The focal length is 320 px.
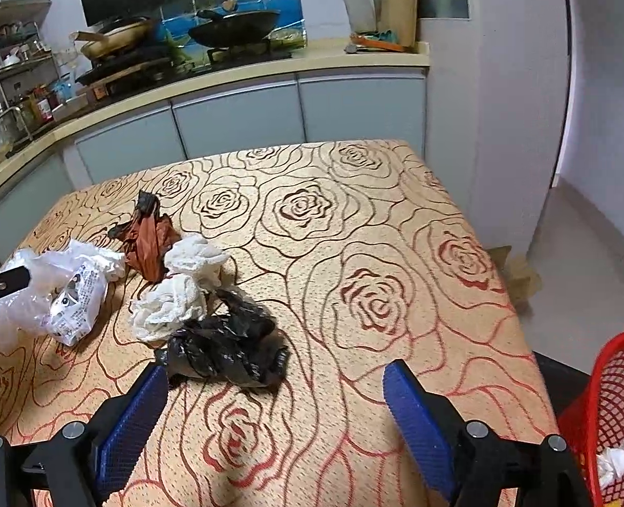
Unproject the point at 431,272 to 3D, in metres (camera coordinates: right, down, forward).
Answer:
(0.095, 0.013, 0.237)

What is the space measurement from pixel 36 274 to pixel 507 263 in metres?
1.067

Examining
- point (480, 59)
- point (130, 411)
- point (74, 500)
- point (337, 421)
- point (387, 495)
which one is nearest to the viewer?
point (74, 500)

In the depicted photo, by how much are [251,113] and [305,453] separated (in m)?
0.855

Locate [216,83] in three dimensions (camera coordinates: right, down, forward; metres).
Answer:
(-0.245, -0.476, 0.750)

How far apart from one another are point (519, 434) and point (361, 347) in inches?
4.67

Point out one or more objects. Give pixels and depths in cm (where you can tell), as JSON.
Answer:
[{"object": "white scrap", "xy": [617, 463]}, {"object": "rose-pattern tablecloth", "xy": [381, 255], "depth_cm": 25.7}]

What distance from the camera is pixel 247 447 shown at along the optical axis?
0.145m

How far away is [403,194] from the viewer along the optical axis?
0.328m

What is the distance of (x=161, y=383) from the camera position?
0.328 feet

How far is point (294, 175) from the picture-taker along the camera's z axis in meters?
0.385

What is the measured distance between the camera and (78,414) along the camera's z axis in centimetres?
15.5

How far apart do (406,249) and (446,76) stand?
695 mm

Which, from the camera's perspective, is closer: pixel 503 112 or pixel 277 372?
pixel 277 372

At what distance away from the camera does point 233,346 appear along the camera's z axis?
0.162 metres

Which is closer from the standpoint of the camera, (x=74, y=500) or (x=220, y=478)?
(x=74, y=500)

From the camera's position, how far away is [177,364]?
0.160 metres

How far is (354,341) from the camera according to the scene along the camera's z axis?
196mm
